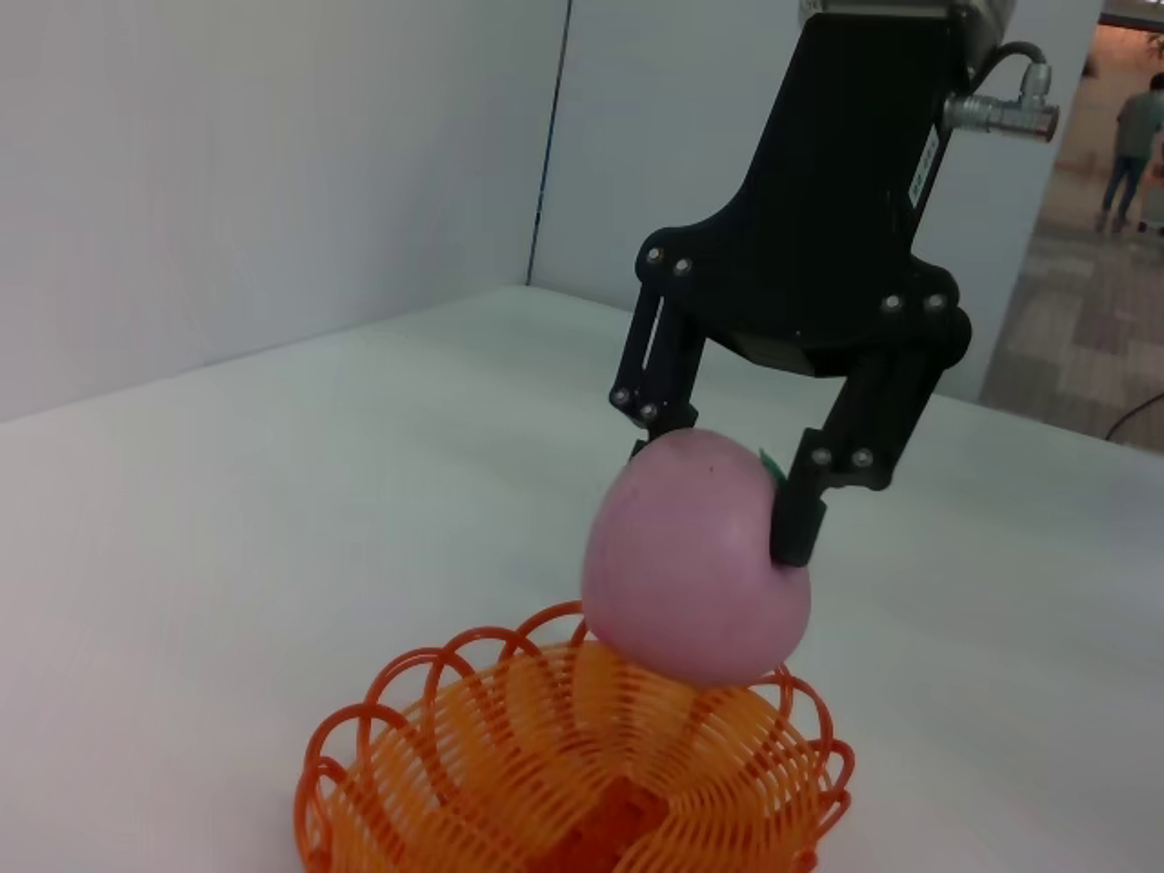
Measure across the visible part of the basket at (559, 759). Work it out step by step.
Real size ≈ 14.3 cm
Opposite edges: (311, 738), (835, 738)
Size in pixels = 835 − 311 = 524 px
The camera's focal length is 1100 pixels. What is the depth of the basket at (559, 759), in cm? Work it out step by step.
Distance from the camera = focal length × real size / size in pixels = 1100 × 14.3 / 524 = 30.0 cm
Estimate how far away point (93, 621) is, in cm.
38.0
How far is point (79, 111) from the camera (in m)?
0.497
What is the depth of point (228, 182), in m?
0.589
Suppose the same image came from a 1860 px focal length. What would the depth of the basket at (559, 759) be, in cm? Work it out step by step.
Distance from the camera = focal length × real size / size in pixels = 1860 × 14.3 / 524 = 50.8 cm
